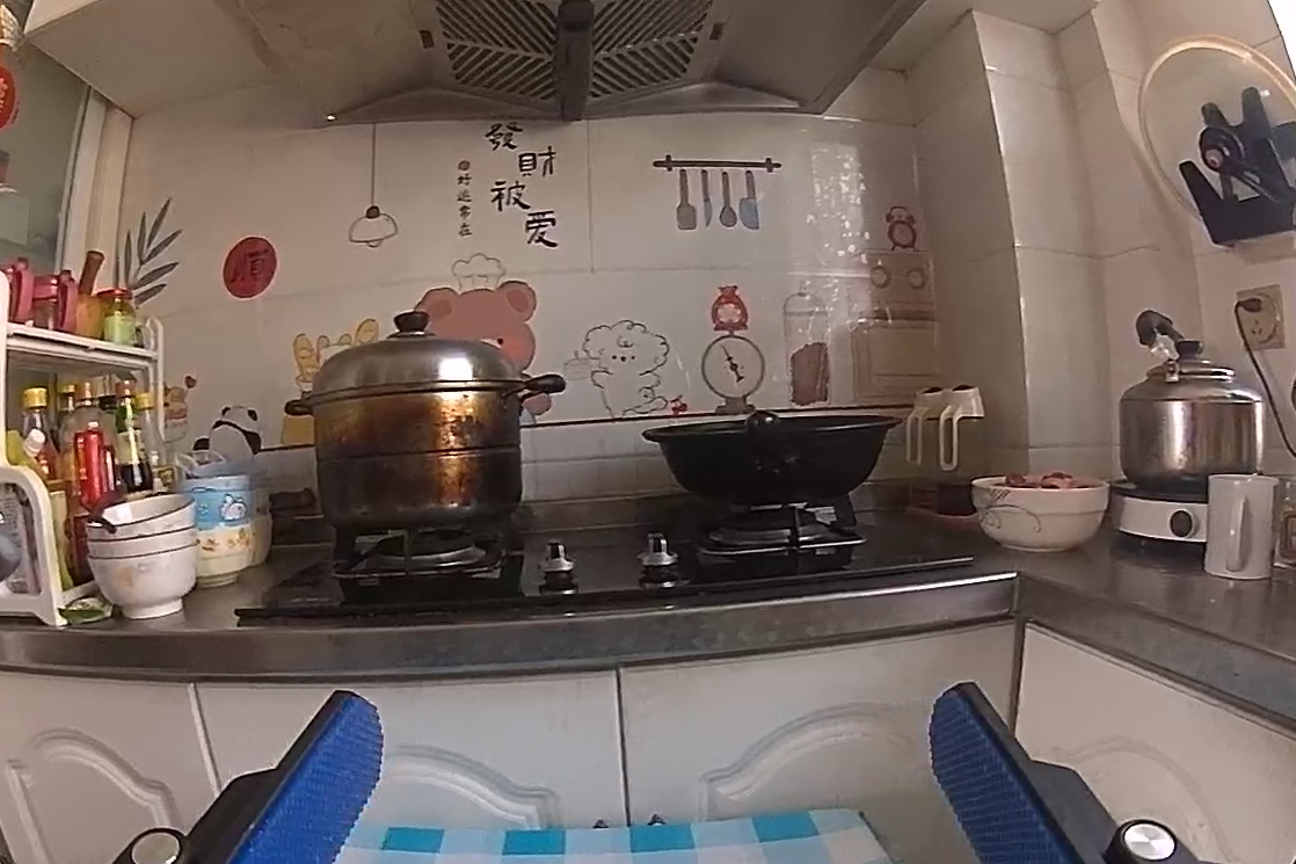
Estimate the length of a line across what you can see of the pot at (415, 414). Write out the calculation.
Real span ~ 23.5 cm
Edges: (366, 533), (455, 340)
Span in pixels = sqrt((455 - 366)**2 + (533 - 340)**2) = 213 px
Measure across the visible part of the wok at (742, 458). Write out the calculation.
Real span ~ 26.0 cm
Edges: (667, 462), (880, 452)
Span in pixels = sqrt((880 - 667)**2 + (462 - 452)**2) = 213 px
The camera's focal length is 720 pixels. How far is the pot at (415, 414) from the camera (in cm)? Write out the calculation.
Distance from the camera = focal length * real span / span in pixels = 720 * 23.5 / 213 = 79.4 cm
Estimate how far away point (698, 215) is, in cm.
112.3
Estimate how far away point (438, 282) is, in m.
1.074
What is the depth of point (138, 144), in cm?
95.3
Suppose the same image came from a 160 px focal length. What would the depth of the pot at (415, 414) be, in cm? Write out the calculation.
Distance from the camera = focal length * real span / span in pixels = 160 * 23.5 / 213 = 17.7 cm
